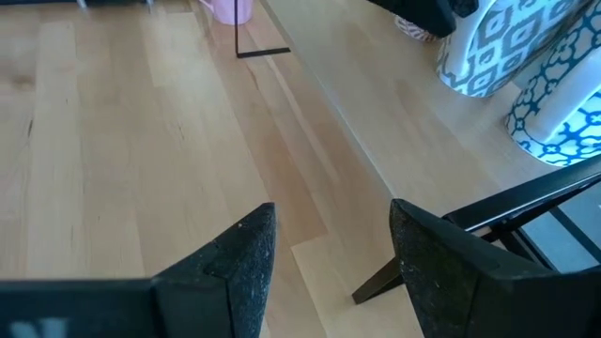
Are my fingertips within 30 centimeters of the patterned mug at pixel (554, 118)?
Yes

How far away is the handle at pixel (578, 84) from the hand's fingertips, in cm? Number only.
19.7

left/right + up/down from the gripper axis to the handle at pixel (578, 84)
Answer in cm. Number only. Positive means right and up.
[16.5, 3.8]

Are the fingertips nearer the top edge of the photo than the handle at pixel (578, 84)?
No

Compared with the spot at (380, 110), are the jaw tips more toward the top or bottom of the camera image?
Bottom

